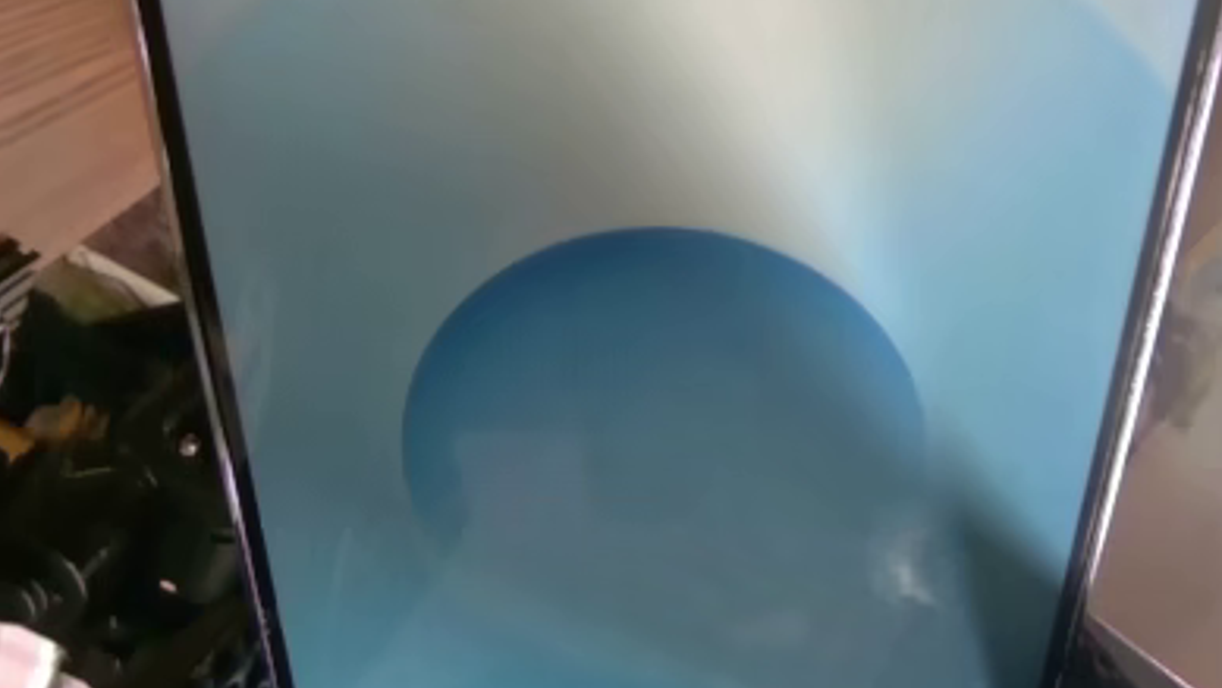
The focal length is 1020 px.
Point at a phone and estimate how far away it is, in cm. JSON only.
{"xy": [680, 114], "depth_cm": 6.8}
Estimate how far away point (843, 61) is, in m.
0.067
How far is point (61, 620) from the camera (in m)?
0.459
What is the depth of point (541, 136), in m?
0.069
